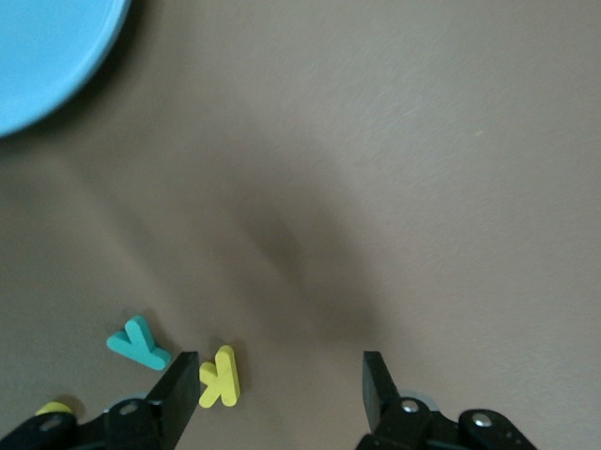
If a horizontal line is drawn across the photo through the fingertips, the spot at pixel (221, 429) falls below it.
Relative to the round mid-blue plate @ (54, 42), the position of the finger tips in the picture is lower.
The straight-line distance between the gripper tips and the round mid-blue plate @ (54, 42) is 7 in.
